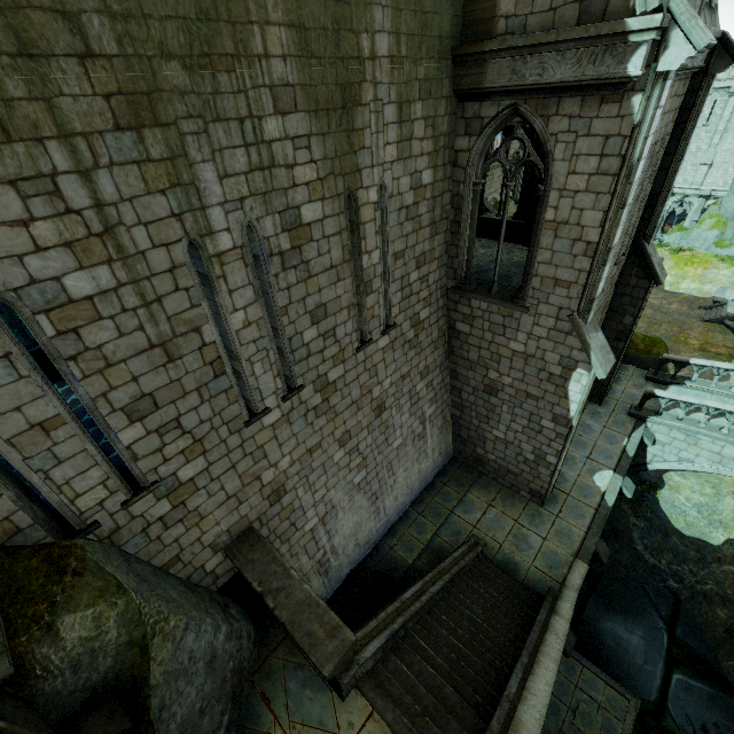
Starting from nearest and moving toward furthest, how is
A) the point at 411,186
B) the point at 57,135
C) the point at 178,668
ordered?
the point at 57,135 → the point at 178,668 → the point at 411,186

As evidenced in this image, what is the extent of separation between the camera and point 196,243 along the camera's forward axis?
5.33 meters

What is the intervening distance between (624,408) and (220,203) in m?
18.2

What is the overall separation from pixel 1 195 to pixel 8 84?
1.02m

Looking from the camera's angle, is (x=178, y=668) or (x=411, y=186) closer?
(x=178, y=668)

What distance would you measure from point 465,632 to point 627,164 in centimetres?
1049

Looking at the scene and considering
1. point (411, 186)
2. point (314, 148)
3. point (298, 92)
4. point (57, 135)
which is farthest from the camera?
point (411, 186)

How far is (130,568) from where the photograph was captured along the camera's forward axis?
517cm

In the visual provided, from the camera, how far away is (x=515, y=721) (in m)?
5.41

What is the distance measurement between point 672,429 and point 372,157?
16.4 metres

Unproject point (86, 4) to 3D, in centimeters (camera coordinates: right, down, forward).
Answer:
(-281, -364, 368)

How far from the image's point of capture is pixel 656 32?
18.9ft

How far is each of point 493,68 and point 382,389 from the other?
7586 millimetres

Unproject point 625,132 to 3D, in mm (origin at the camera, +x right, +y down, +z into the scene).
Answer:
(4792, -4346, 6801)

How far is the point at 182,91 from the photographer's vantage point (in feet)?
14.9

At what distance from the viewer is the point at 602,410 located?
16562 millimetres

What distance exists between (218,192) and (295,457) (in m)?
5.62

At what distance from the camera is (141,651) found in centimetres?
454

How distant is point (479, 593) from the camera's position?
991 cm

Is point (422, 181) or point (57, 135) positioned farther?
point (422, 181)

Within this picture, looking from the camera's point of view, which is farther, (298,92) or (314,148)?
(314,148)

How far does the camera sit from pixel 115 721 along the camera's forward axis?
4.18m

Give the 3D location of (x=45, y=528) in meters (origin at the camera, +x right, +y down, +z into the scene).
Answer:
(-4.53, 2.27, 5.16)
